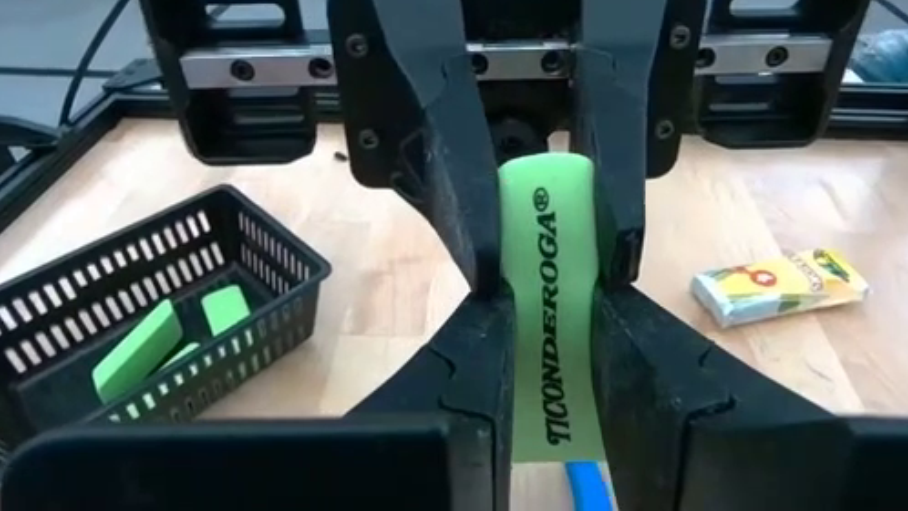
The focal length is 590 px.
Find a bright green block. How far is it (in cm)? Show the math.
Location: (551, 274)
Edges: (545, 154), (558, 461)
Apparent span = √((558 - 545)² + (461 - 154)²) = 307 px
Real span ≈ 5.3 cm
Depth = focal length · real span / apparent span = 590 · 5.3 / 307 = 10.2 cm
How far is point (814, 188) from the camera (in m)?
0.45
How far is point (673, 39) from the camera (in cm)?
14.1
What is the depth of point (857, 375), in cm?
31.9
